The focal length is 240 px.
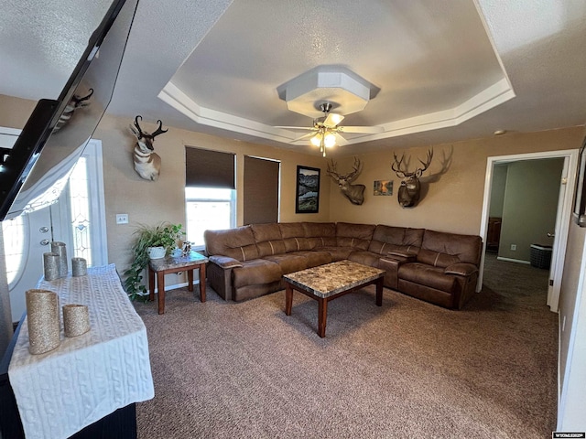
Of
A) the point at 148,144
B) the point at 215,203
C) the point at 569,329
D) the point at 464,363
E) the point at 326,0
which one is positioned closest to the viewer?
the point at 326,0

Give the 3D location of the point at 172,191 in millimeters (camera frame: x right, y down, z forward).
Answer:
(-1816, -421, 3564)

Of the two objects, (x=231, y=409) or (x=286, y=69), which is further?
(x=286, y=69)

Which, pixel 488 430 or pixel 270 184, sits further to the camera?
pixel 270 184

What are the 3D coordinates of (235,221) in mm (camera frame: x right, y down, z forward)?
(-1033, 41, 4266)

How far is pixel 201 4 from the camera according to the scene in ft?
4.04

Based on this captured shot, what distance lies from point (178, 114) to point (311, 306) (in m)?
2.97

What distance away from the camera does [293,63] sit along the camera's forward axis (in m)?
2.07

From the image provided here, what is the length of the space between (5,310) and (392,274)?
158 inches

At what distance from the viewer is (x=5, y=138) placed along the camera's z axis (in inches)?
95.6

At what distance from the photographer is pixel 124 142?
122 inches

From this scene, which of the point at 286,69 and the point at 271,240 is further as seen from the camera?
the point at 271,240

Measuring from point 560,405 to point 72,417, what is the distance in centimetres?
266

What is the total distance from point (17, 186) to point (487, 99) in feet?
11.6

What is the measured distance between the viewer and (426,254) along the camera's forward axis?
154 inches

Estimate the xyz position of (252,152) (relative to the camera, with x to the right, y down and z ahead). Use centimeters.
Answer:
(-75, -124, 435)

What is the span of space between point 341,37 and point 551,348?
346cm

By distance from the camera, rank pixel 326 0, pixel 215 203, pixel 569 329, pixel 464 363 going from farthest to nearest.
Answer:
pixel 215 203 → pixel 464 363 → pixel 569 329 → pixel 326 0

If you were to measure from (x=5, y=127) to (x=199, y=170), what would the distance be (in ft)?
6.54

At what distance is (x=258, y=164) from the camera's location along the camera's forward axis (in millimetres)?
4500

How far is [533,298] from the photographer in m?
3.54

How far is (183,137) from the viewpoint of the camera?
11.7 ft

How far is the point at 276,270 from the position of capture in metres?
3.56
